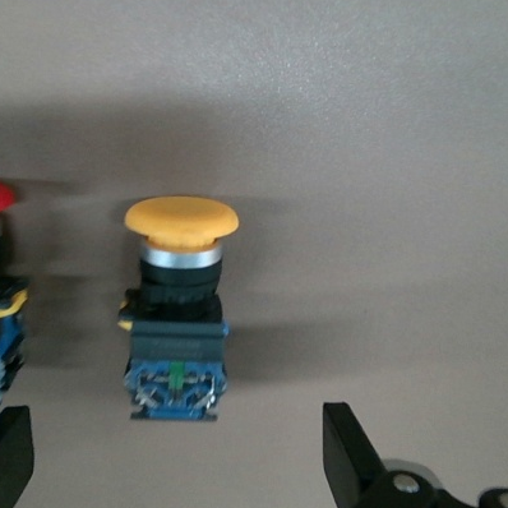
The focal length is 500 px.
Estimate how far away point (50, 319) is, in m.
0.20
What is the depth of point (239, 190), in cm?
19.5
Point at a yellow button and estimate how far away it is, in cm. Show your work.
Location: (176, 224)
Edge pixels: (125, 224), (238, 224)
Size in the image = 238 - 125 = 113 px
Real size: about 3.9 cm
Depth = focal length * real size / size in the image = 500 * 3.9 / 113 = 17.3 cm
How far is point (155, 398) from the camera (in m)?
0.18
